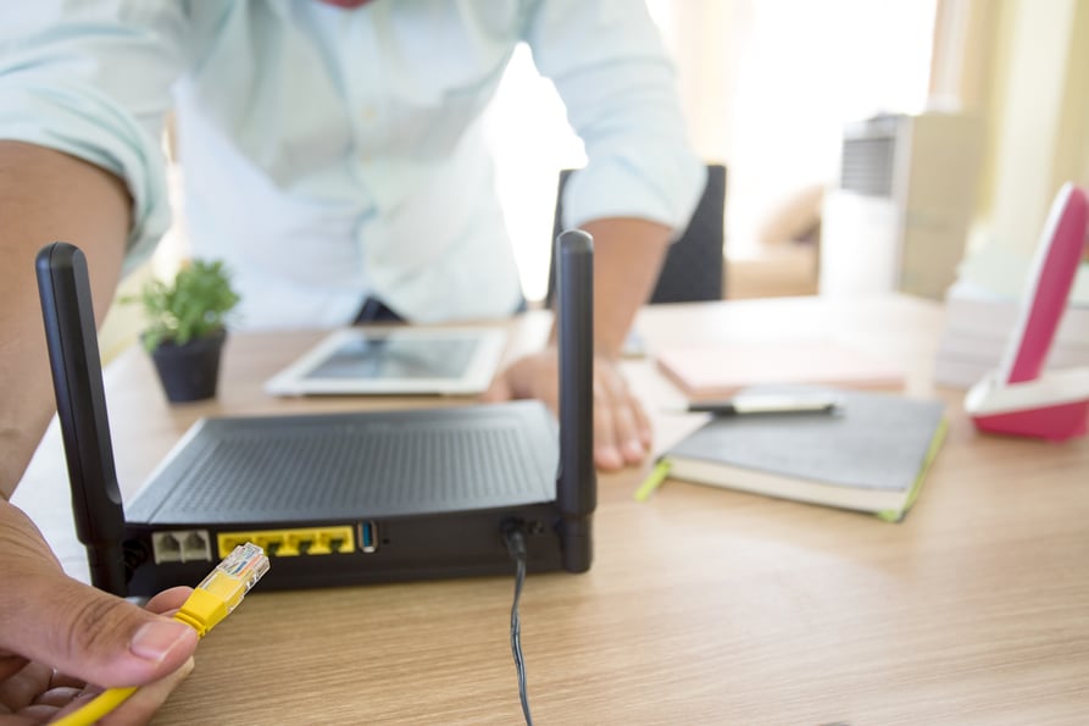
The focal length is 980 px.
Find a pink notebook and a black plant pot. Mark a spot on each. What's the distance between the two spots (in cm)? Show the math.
Pink notebook: pixel (773, 367), depth ≈ 82.2 cm
Black plant pot: pixel (189, 367), depth ≈ 75.8 cm
Gap in the image plane ≈ 46.8 cm
Depth gap = 82.2 − 75.8 = 6.4 cm
Straight-line distance = √(gap in the image plane² + depth gap²) = √(46.8² + 6.4²) = 47.2 cm
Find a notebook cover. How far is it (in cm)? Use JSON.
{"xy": [821, 452], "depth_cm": 61.7}
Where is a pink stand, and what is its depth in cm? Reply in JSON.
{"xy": [1033, 338], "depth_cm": 66.4}
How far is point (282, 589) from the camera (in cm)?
50.5
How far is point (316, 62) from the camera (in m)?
0.857
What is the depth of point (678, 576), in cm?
51.9
